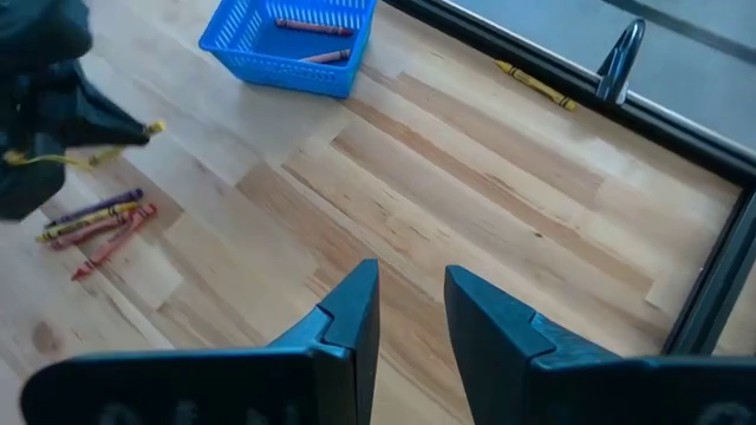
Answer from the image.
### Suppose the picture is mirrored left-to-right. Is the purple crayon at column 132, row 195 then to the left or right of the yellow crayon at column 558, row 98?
right

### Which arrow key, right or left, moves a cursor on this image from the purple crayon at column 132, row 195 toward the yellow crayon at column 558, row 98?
right

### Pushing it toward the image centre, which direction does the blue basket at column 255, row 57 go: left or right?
right

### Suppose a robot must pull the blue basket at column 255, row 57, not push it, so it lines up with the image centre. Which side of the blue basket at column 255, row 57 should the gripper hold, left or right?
right

